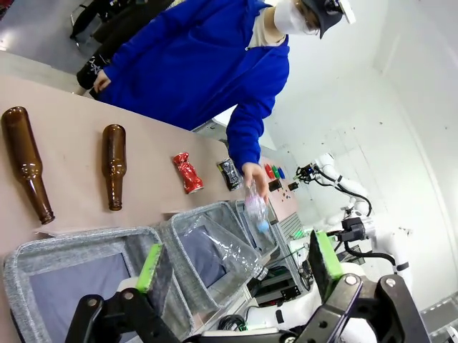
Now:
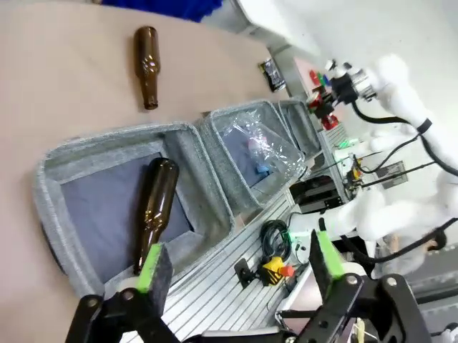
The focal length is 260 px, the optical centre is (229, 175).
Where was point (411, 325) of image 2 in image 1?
on the gripper
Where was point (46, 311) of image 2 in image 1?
out of view
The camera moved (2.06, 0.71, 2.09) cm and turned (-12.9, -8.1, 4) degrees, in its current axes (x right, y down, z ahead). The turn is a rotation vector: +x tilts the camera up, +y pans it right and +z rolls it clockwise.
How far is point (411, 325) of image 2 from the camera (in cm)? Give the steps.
Same point in image 1: it moves with the camera, so can't triangulate
Estimated depth ≈ 6.2 cm
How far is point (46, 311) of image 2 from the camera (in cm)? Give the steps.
Same point in image 1: out of view, so can't triangulate
Estimated depth ≈ 25.8 cm
